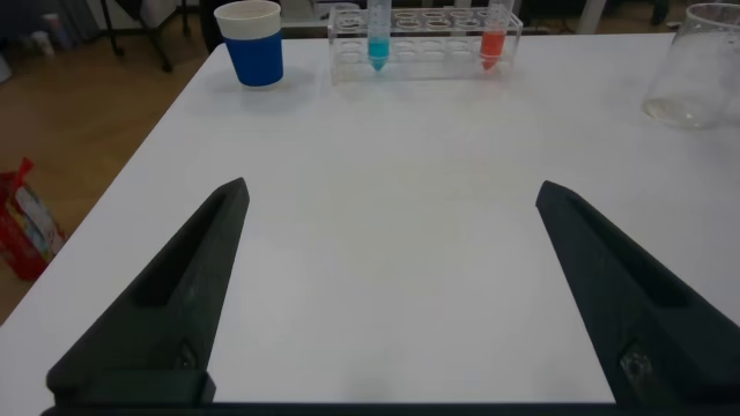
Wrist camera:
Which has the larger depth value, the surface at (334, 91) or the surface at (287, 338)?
the surface at (334, 91)

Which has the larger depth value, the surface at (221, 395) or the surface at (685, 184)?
the surface at (685, 184)

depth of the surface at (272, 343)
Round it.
approx. 9 inches

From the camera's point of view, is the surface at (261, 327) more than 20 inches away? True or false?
false

